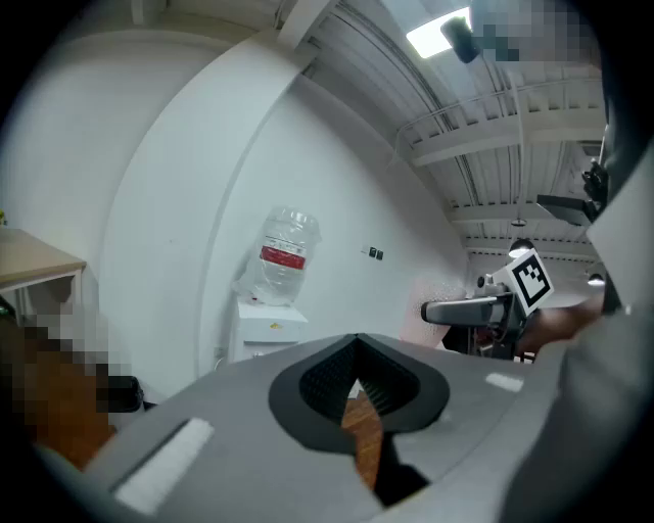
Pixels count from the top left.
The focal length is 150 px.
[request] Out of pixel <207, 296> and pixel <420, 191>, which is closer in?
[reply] pixel <207, 296>
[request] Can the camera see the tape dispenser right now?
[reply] no
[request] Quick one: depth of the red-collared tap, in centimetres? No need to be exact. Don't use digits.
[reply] not in view
